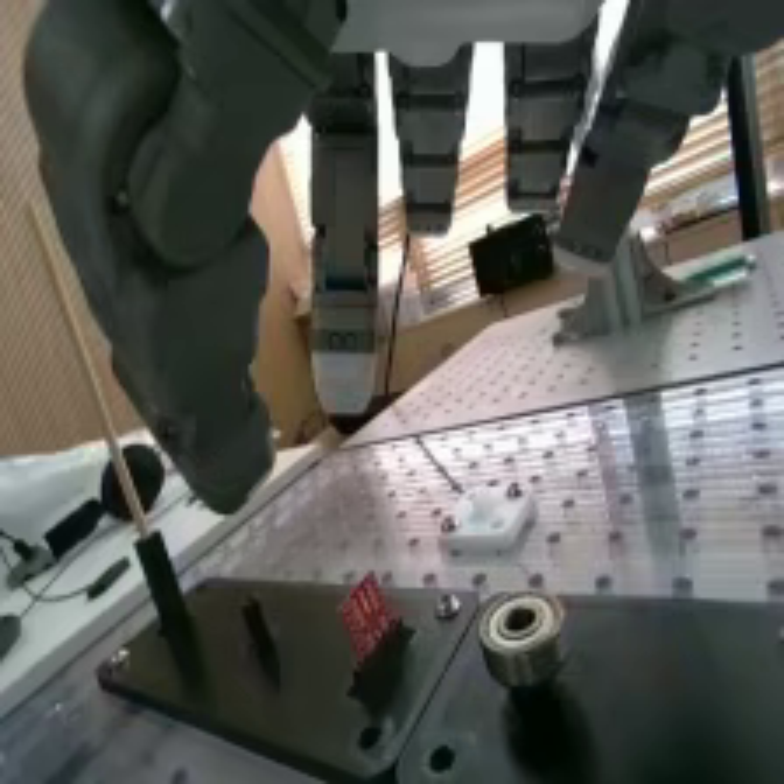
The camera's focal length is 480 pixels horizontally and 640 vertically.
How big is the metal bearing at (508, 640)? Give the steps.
True size ~ 2.0 cm
Edges: (481, 640), (558, 640)
Size in the image = 558 - 481 = 77 px
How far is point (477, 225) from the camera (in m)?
2.698
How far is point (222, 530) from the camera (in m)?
0.675
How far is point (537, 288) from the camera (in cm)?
244.7
